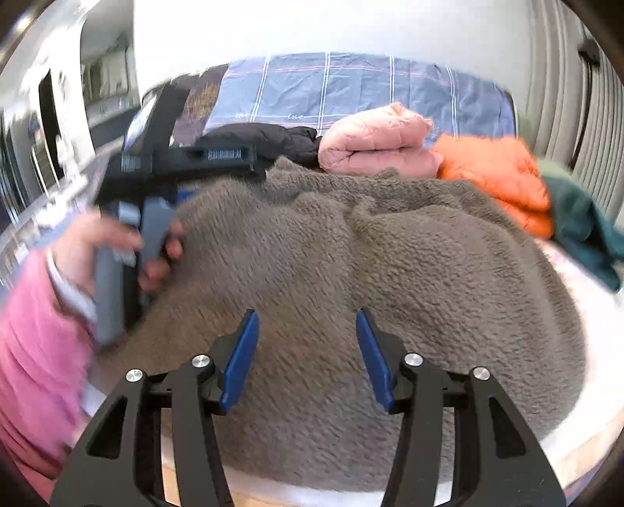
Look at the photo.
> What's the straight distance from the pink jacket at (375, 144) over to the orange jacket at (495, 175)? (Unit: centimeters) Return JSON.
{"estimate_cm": 21.1}
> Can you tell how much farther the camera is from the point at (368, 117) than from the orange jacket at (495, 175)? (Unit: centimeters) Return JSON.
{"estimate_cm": 9.7}
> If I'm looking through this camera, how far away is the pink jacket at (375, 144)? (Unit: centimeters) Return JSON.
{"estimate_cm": 36.7}
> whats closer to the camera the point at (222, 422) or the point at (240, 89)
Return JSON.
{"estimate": "point at (222, 422)"}
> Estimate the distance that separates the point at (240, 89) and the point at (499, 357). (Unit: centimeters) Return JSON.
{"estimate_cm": 132.1}
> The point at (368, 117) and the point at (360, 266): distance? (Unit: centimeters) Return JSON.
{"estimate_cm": 32.5}
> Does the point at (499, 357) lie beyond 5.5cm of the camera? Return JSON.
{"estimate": true}
